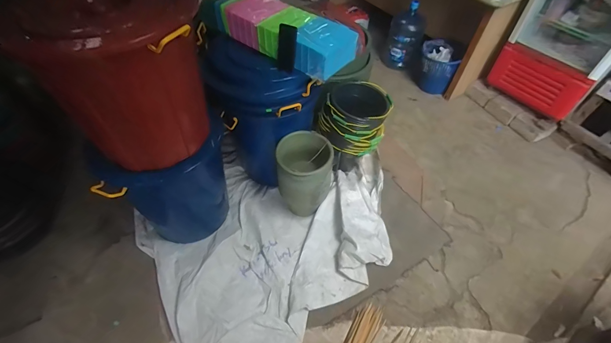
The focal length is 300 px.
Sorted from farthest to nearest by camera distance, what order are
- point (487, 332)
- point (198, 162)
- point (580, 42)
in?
point (580, 42), point (487, 332), point (198, 162)

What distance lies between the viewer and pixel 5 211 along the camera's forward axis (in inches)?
44.68

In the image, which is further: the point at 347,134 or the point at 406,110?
the point at 406,110

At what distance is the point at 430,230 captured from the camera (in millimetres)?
1500

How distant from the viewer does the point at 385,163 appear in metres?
1.726

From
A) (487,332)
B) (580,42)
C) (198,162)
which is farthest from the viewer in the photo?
(580,42)

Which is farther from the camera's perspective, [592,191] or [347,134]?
[592,191]

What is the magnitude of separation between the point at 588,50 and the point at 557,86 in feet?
0.691

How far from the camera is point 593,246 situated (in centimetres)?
147.3

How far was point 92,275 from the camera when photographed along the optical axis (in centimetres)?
128.0

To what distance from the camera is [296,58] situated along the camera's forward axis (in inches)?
44.84

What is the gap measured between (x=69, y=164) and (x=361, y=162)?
1.375 metres

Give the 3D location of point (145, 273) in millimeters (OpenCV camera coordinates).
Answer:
(-679, 434, 1286)

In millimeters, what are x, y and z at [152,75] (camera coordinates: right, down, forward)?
(-441, -277, 874)

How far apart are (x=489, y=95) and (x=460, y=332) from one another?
1.511 m

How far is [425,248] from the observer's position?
1.440m

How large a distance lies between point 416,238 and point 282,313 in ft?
2.385

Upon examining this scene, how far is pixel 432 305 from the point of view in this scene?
4.191 ft

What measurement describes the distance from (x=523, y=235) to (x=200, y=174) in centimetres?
155.9

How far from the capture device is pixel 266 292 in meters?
1.287

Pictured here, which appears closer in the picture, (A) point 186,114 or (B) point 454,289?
(A) point 186,114

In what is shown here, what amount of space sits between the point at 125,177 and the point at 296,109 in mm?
659

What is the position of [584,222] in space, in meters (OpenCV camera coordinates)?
(1.435, 0.262, 1.555)
